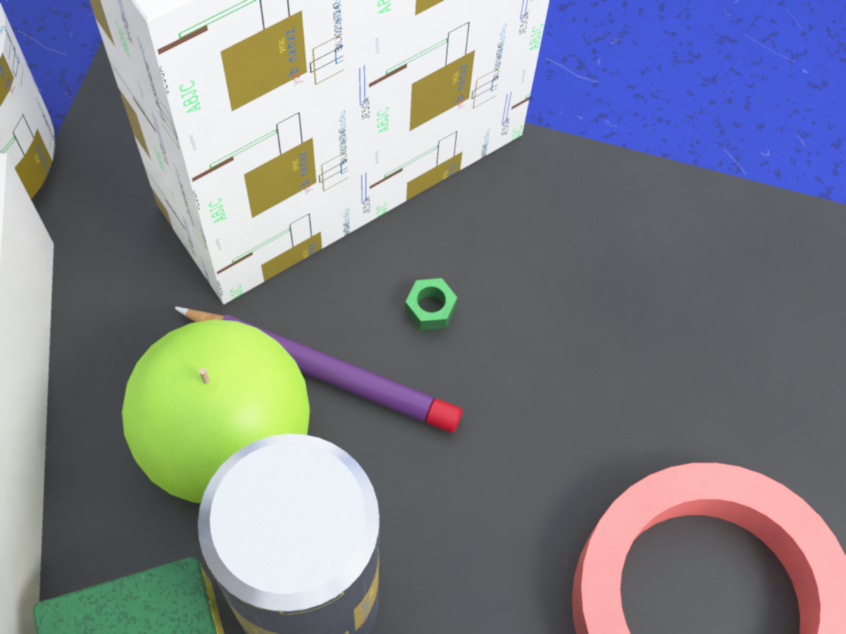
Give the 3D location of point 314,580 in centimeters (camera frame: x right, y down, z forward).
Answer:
(-3.1, 7.5, 34.6)

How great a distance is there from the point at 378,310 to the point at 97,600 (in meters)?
0.171

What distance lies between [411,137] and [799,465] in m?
0.211

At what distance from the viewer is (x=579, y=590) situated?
0.463 meters

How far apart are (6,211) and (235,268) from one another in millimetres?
94

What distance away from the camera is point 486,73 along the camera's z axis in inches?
19.55

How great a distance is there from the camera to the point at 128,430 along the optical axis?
453 millimetres

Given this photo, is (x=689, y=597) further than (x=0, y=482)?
Yes

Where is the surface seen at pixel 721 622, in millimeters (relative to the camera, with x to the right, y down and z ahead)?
(118, 120, 478)

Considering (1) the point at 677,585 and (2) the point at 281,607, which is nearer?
(2) the point at 281,607

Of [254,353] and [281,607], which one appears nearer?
[281,607]

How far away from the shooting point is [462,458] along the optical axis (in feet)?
1.647

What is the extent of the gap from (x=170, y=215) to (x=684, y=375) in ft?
0.761

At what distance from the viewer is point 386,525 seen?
48.9 cm

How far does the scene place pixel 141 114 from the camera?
1.469ft

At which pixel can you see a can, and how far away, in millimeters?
(293, 537), 351 millimeters

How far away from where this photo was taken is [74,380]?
0.510m

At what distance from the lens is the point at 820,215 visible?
55.6cm
